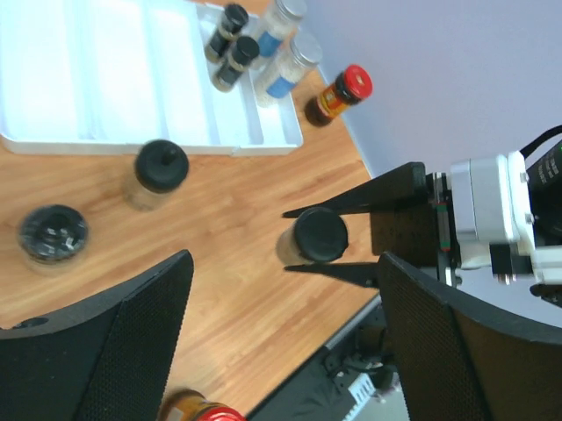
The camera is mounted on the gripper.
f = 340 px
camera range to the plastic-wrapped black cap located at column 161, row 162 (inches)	15.9
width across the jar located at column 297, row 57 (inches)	2.1
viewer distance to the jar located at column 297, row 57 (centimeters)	53.5
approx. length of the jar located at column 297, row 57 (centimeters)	14.5
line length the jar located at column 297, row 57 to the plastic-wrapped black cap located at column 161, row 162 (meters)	0.281
